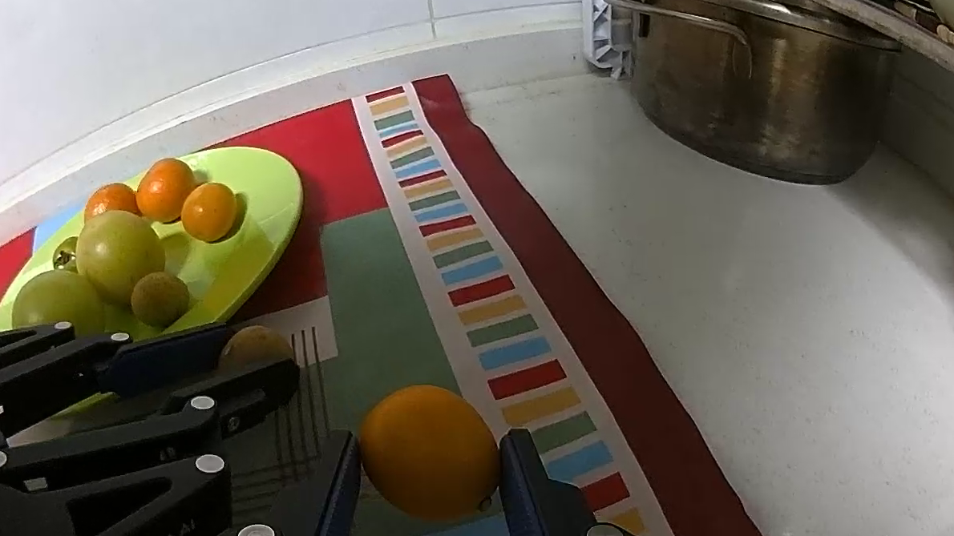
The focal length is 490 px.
Input: Determine whether the orange is narrower than 20 mm. Answer in JSON.
Output: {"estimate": false}
Input: Checking: how far is the tabletop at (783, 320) from my camera right now in mm? Answer in JSON.
Output: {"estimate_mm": 169}
Input: the depth at the orange in mm? Answer in JSON.
Output: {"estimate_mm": 109}
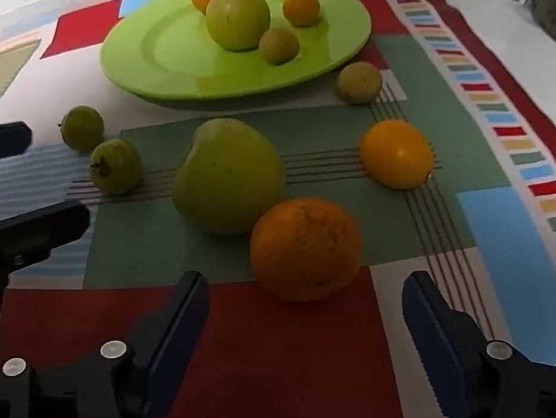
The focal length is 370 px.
Input: Checking: how far is the brownish fruit from my camera right now in mm? Answer in JSON.
Output: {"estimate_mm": 215}
Input: the depth at the green plate in mm? Answer in JSON.
Output: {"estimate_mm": 267}
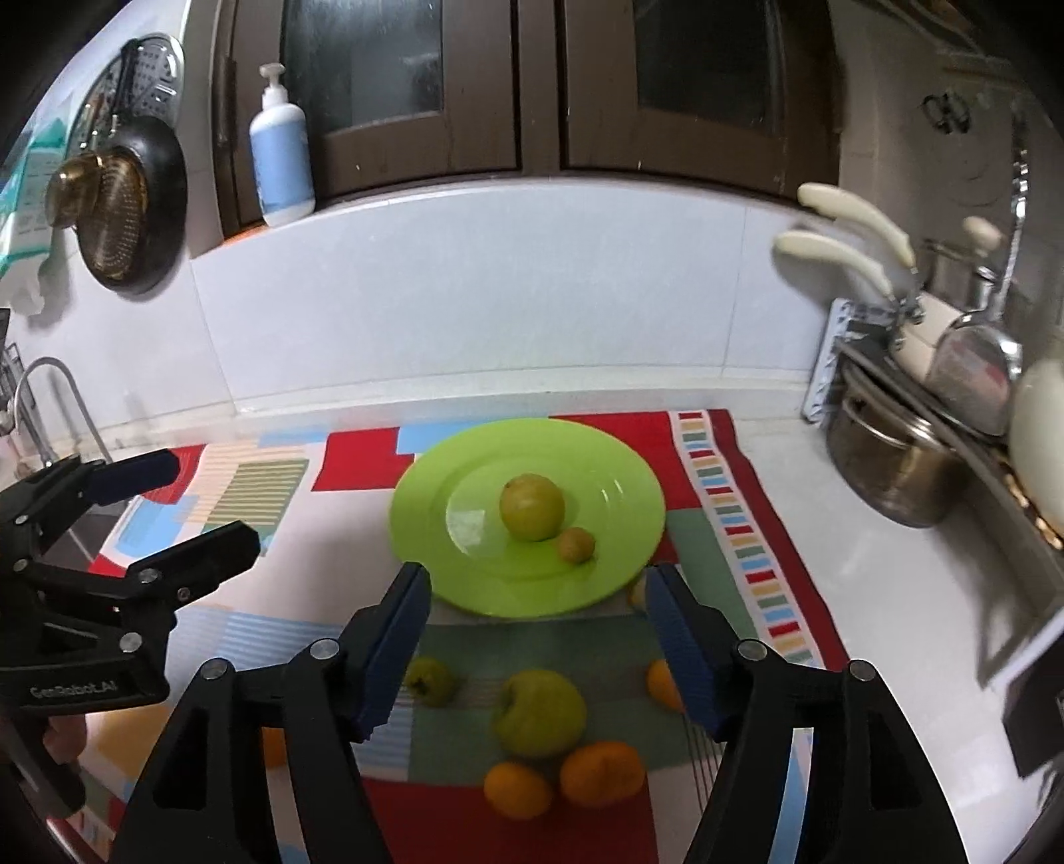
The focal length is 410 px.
Input: Checking: how far is the patchwork mat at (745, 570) from my camera right now in mm? Answer in JSON.
Output: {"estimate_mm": 279}
Input: the depth at the small brownish fruit in mm? Answer in JSON.
Output: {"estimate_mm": 279}
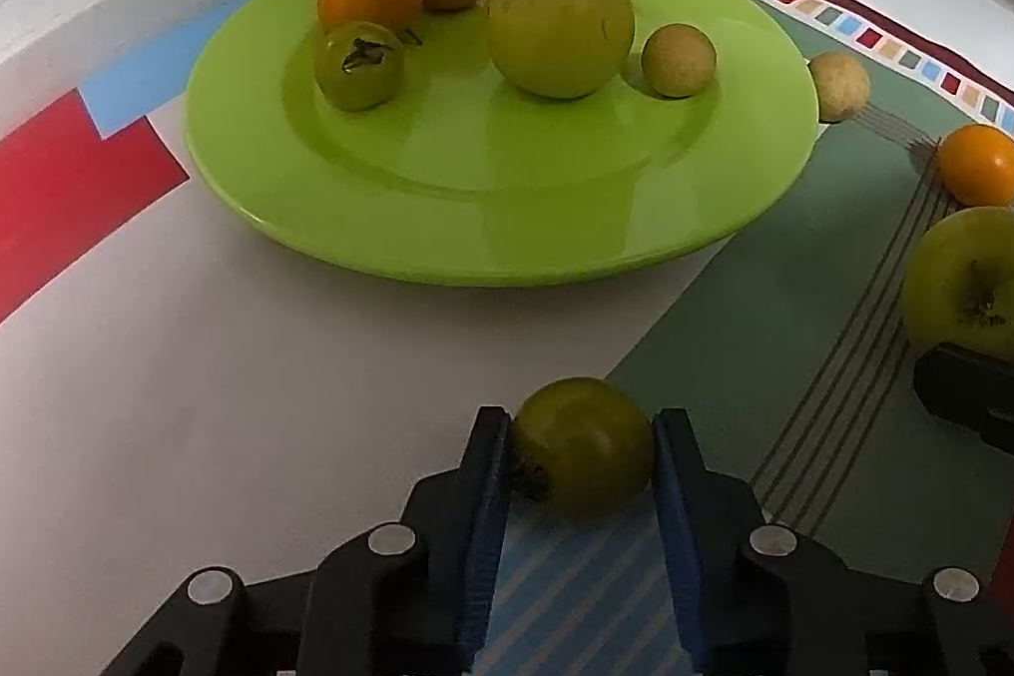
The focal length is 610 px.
Input: Checking: how far is the green plate from my camera right now in mm? Answer in JSON.
Output: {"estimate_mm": 141}
Input: the depth at the small green fruit in mm? Answer in JSON.
Output: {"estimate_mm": 103}
